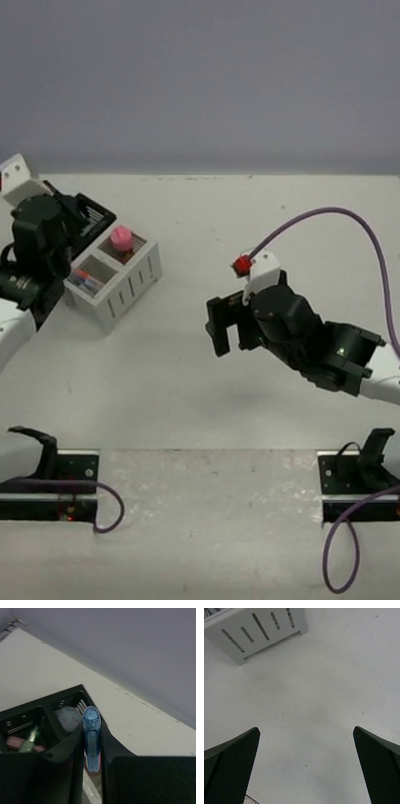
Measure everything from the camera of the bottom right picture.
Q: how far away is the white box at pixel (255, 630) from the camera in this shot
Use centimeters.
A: 32.1 cm.
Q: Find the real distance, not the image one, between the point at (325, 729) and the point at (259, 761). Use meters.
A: 0.156 m.
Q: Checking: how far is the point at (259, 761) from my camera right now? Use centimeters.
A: 34.2 cm.
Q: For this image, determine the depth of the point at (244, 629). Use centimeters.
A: 31.0 cm.
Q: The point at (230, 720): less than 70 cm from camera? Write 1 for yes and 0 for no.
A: 1
